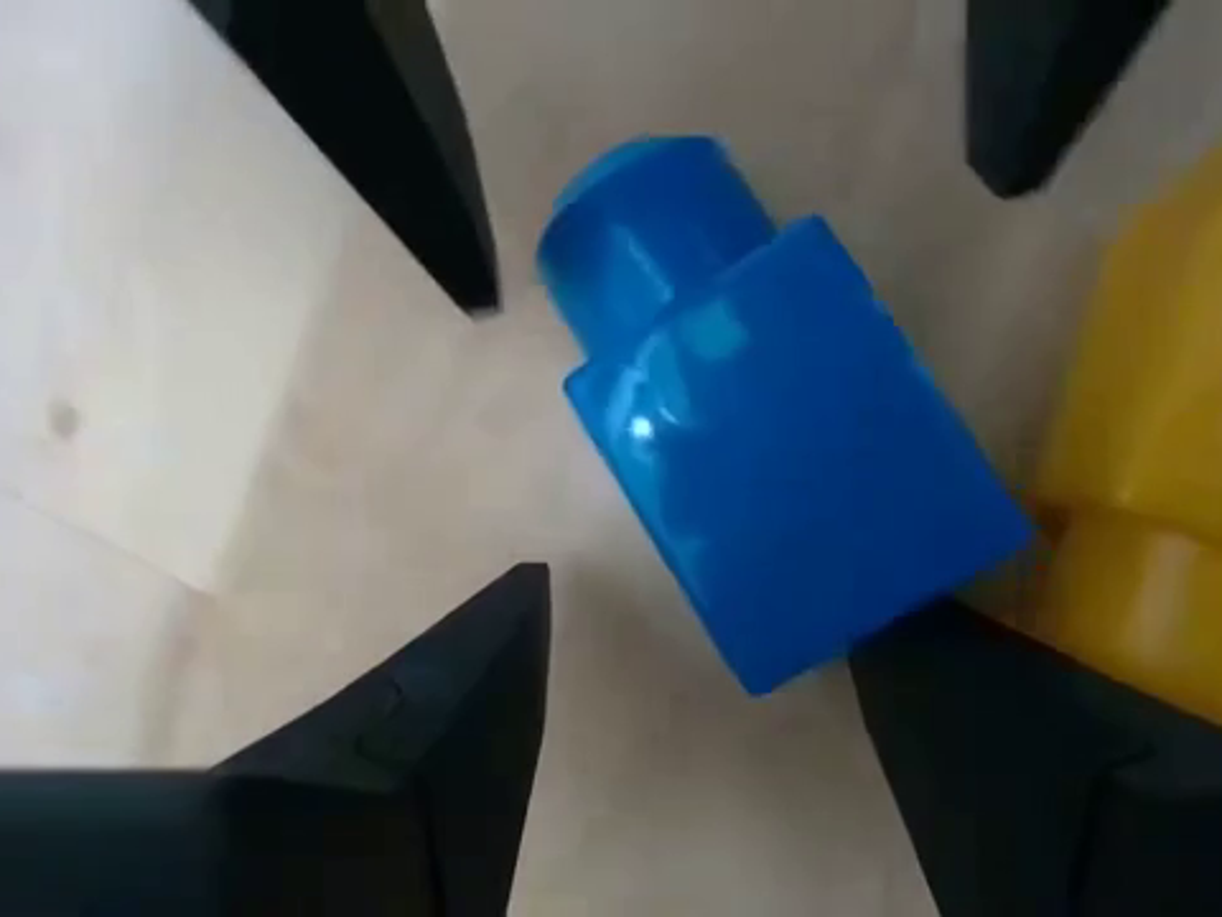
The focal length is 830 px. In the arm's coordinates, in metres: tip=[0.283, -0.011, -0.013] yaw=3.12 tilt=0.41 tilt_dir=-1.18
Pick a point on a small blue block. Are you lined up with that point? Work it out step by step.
Small blue block: pixel (775, 447)
Spot straight below the gripper: (691, 609)
Offset right in the image ≈ 0.011 m
Offset up in the image ≈ 0.020 m
Image right, in the arm's axes = (cos(yaw), sin(yaw)) = (cos(3.12), sin(3.12)) = (-1.000, 0.022)
Image up, in the arm's axes = (-sin(yaw), cos(yaw)) = (-0.022, -1.000)
Move = offset right × image right + offset up × image up = 0.011 × (-1.000, 0.022) + 0.020 × (-0.022, -1.000) = (-0.011, -0.020) m
Goal = tip + move = (0.283, -0.011) + (-0.011, -0.020) = (0.272, -0.031) m
Distance to move = √((-0.011)² + (-0.020)²) = 0.023 m
Lined up (within 0.02 m)? 0.023 ≥ 0.02, so no
